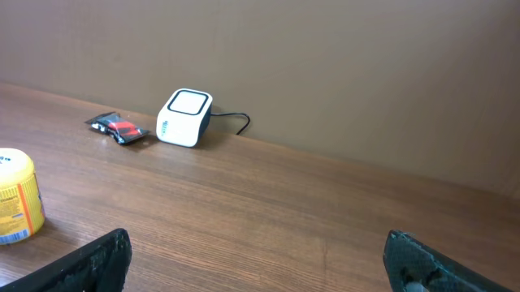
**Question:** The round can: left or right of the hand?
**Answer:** left

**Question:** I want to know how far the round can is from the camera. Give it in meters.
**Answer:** 0.277

